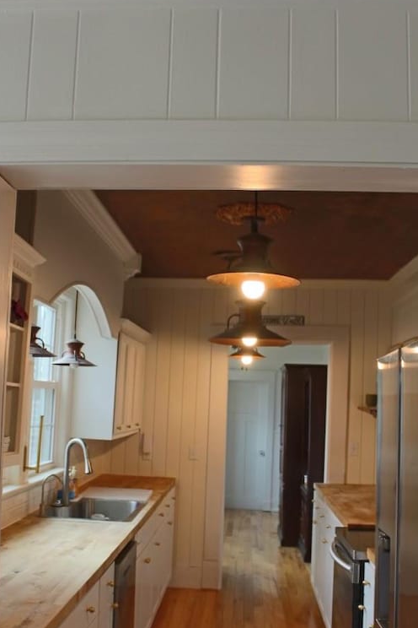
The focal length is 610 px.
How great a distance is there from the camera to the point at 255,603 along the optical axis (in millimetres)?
4912

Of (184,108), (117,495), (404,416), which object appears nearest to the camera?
(184,108)

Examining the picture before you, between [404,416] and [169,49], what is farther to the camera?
[404,416]

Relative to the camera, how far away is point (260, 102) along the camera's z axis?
1.17 meters

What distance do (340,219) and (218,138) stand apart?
2.55m

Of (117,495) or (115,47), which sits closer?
(115,47)

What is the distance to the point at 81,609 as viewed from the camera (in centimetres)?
224

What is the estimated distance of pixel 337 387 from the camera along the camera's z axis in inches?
214

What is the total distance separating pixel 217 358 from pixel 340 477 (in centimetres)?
151

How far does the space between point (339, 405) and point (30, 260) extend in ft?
11.8

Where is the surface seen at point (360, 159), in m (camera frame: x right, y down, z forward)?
(0.28, -0.29, 1.15)

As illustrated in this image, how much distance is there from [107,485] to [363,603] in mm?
2425

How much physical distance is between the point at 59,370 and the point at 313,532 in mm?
2647

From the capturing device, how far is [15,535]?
9.69ft

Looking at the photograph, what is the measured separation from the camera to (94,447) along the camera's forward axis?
495 centimetres

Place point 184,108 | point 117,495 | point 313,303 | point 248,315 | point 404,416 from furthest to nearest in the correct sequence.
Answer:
1. point 313,303
2. point 117,495
3. point 248,315
4. point 404,416
5. point 184,108

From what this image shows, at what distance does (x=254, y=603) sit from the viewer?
16.1ft

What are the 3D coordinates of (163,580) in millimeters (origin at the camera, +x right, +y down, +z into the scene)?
(-353, 2085, 4729)

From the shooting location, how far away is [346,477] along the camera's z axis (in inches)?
210

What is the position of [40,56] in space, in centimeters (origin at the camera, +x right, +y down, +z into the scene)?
(-33, -50, 122)

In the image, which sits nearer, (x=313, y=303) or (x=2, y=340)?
(x=2, y=340)

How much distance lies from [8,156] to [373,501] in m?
3.90

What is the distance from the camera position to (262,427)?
930 centimetres
